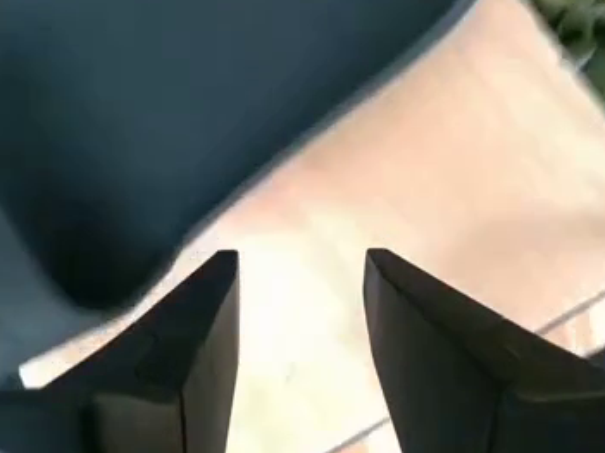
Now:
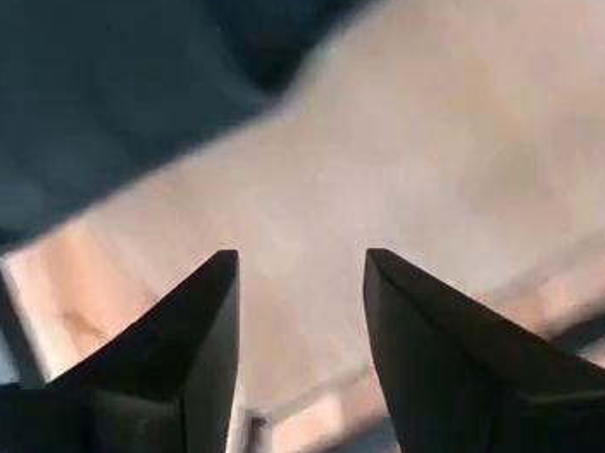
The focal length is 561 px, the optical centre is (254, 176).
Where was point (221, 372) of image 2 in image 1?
on the gripper
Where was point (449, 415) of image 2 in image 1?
on the gripper
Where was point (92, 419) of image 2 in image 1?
on the gripper
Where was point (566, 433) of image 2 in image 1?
on the gripper
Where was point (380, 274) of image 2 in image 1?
on the gripper
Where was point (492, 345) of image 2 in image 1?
on the gripper
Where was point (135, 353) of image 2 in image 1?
on the gripper
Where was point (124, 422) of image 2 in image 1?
on the gripper
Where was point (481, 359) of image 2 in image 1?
on the gripper
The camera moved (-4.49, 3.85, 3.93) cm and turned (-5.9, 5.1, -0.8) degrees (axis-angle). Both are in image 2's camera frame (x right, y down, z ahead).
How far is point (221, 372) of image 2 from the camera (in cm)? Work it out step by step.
Match in image 1: it moves with the camera, so can't triangulate
Depth by eye ~ 8.0 cm
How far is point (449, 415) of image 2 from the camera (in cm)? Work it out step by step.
Match in image 1: it moves with the camera, so can't triangulate
Depth by eye ~ 7.0 cm
